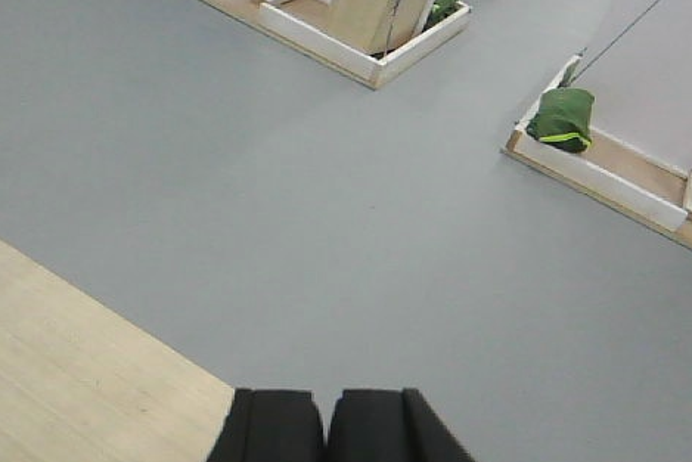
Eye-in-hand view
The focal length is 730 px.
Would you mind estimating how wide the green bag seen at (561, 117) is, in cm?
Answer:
It's about 20.2 cm across.
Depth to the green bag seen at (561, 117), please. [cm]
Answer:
Roughly 248.1 cm from the viewpoint.
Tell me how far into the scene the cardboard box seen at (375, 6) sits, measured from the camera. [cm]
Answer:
Estimated at 255.6 cm.
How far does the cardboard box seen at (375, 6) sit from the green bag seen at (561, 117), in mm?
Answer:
My estimate is 741 mm.
